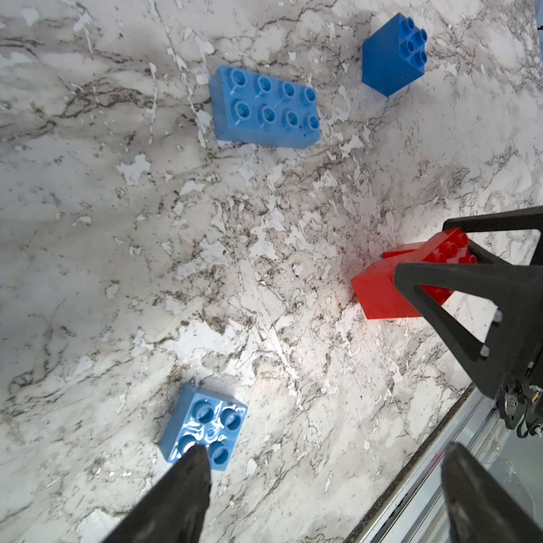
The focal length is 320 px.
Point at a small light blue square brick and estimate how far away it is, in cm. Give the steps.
Position in the image: (206, 420)
Opposite edges: (170, 419), (236, 442)
Size in the image = sqrt((236 - 170)^2 + (442 - 419)^2) = 70 px
True size: about 3.6 cm
Depth = focal length * true size / size in the image = 320 * 3.6 / 70 = 16.5 cm
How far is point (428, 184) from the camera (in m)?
0.321
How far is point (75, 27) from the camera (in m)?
0.151
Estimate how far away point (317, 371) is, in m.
0.235
